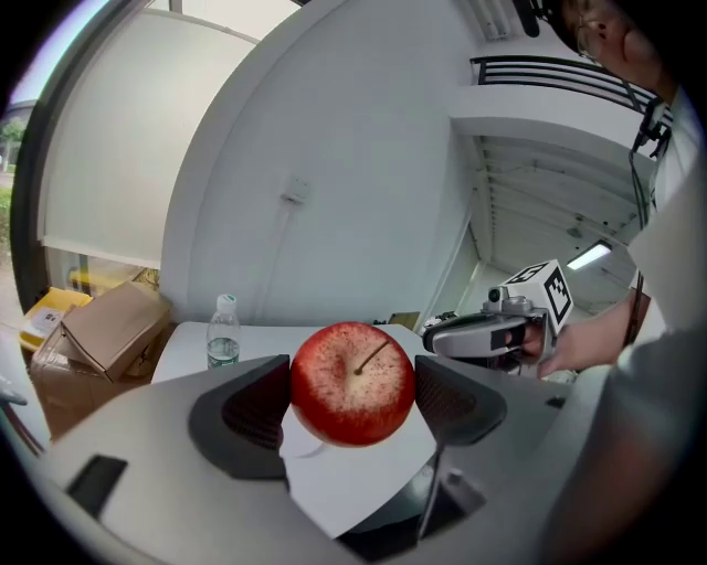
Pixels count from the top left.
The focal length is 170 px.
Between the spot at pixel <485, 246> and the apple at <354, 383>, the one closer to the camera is the apple at <354, 383>.
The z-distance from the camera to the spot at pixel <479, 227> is 274 cm.
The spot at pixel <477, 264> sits 451 cm from the camera.
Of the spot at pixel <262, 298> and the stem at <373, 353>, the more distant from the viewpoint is the spot at pixel <262, 298>.
